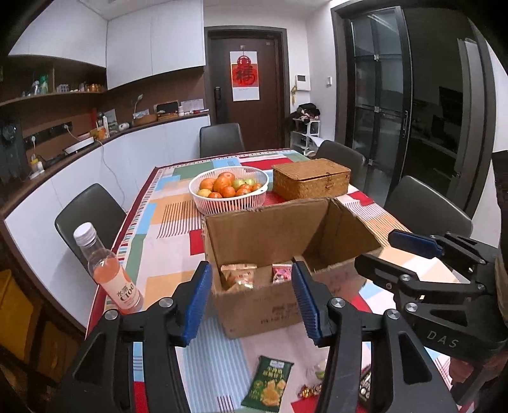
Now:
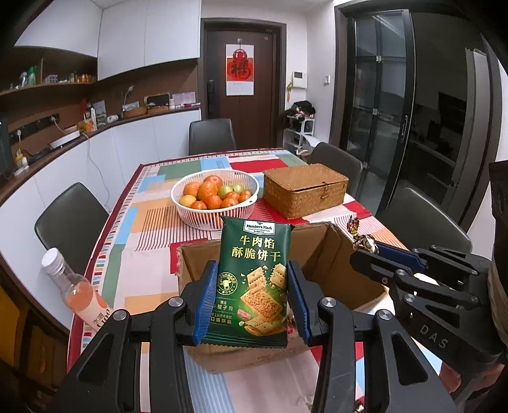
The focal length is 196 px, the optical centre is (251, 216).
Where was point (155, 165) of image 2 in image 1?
[169, 168]
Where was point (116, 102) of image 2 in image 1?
[126, 110]
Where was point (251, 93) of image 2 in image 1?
[257, 98]
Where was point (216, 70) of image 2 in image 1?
[222, 77]
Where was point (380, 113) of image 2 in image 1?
[382, 111]
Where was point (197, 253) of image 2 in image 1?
[219, 224]
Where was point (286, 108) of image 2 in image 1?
[291, 111]
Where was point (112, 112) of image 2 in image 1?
[123, 120]
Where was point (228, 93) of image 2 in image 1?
[234, 98]
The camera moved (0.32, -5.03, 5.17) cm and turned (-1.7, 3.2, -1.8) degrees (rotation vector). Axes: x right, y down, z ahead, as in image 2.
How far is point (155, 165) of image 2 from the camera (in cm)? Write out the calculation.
Match in image 1: (169, 168)
Lens distortion: too large to triangulate
Depth by eye ≈ 94.4 cm
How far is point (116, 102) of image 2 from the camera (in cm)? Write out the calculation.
Match in image 1: (126, 110)
Lens distortion: too large to triangulate
Depth by eye ≈ 143.8 cm
